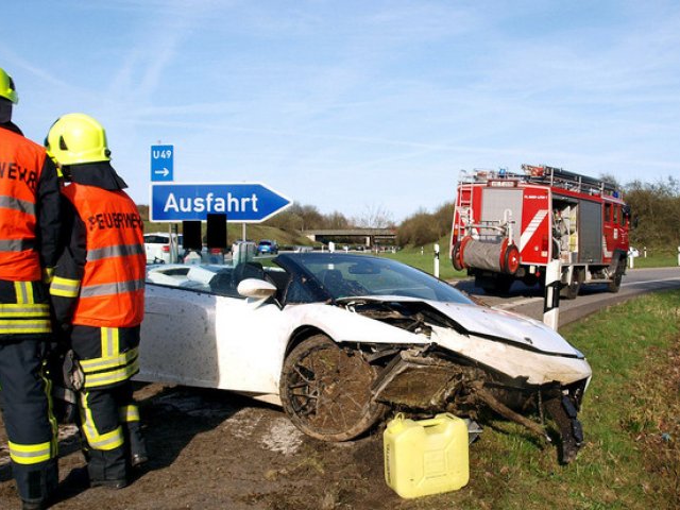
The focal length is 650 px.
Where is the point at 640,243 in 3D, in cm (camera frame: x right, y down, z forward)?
(2049, -76, 4474)

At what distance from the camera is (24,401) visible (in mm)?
3032

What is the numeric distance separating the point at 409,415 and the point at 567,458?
889mm

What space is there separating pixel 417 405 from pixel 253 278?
1.53 meters

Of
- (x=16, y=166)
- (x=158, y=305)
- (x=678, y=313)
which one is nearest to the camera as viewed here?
(x=16, y=166)

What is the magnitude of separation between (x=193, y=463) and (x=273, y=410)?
113 cm

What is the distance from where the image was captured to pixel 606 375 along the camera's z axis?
612 centimetres

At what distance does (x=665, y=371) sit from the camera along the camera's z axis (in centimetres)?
678

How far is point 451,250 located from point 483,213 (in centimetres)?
114

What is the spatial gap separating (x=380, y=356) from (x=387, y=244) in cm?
6170

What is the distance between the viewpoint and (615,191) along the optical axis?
18667 millimetres

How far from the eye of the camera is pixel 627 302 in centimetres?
1304

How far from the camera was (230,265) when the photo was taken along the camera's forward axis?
5.44 metres

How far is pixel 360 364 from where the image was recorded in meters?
3.88

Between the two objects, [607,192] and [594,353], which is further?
[607,192]

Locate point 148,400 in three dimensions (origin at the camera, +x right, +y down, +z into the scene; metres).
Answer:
(-1.55, 1.18, 5.26)

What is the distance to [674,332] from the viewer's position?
30.6ft

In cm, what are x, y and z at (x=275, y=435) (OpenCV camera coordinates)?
(-42, 117, 424)

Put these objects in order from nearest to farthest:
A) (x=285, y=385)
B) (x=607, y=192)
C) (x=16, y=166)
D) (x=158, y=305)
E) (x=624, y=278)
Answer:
(x=16, y=166) → (x=285, y=385) → (x=158, y=305) → (x=607, y=192) → (x=624, y=278)

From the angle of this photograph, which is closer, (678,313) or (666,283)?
(678,313)

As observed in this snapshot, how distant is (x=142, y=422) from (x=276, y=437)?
3.56 feet

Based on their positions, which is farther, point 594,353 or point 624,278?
point 624,278

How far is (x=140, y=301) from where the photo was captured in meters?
3.62
